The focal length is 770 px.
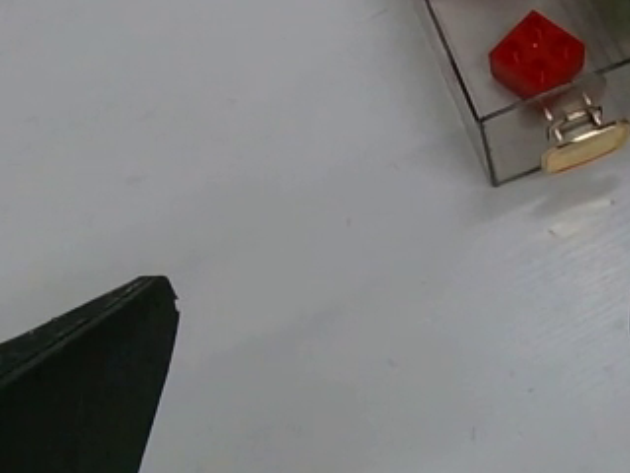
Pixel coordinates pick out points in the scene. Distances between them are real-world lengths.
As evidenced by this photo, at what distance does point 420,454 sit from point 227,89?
8.15 inches

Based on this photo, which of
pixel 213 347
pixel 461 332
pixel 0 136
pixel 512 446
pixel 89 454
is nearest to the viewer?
pixel 89 454

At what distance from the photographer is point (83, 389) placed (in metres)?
0.120

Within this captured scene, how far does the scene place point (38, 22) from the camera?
1.500ft

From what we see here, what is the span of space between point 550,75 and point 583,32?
0.042 meters

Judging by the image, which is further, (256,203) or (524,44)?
(256,203)

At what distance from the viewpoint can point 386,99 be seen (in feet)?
1.237

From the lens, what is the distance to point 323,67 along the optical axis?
39.3cm

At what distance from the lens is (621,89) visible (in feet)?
0.958

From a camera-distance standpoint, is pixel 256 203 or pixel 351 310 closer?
pixel 351 310

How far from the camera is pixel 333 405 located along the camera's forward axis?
0.335 m

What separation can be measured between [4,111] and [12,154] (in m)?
0.029

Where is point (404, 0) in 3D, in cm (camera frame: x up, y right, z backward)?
(12.2, 4.7, -39.3)

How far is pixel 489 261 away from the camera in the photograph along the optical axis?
1.100 ft

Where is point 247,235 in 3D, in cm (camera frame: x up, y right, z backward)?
(0.1, -3.1, -37.4)

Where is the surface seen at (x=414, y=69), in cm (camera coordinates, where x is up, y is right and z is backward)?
(8.3, 5.0, -37.8)

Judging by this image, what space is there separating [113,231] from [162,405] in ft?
0.300

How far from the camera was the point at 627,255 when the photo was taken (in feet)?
1.043

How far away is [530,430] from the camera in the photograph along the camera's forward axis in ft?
1.008

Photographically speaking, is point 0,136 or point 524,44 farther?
point 0,136

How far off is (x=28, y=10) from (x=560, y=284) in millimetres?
338

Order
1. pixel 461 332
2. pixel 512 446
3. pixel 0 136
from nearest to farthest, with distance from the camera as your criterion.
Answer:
pixel 512 446 < pixel 461 332 < pixel 0 136

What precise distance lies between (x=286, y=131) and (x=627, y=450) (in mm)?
215
